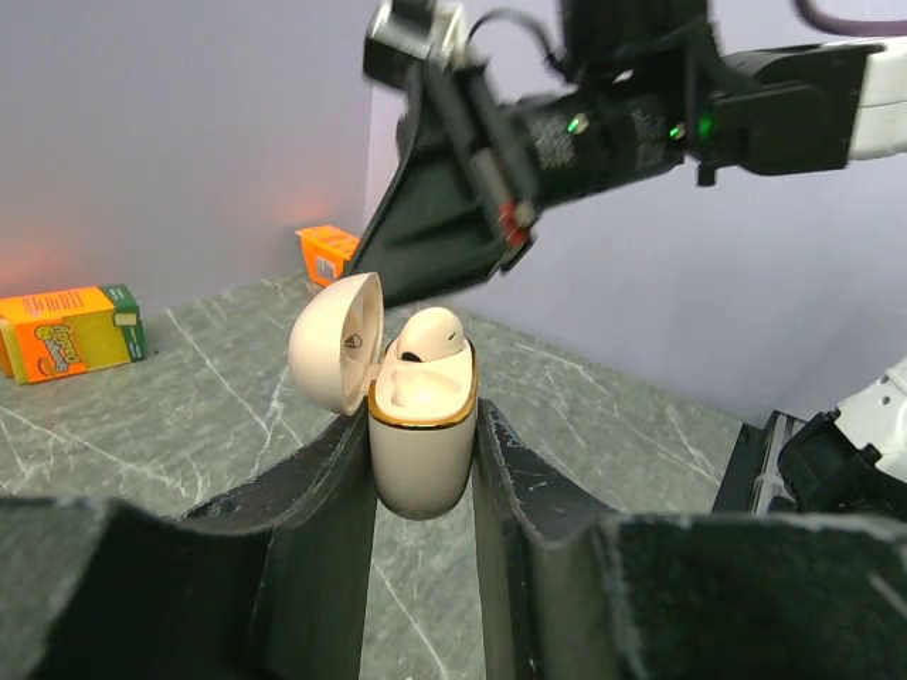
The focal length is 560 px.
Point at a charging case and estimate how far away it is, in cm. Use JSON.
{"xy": [420, 403], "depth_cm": 11.1}
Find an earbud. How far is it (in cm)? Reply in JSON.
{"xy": [432, 333], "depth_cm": 13.0}
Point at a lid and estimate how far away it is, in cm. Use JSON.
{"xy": [337, 332], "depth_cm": 10.7}
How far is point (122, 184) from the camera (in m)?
0.65
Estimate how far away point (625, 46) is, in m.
0.26
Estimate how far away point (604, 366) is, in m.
0.78
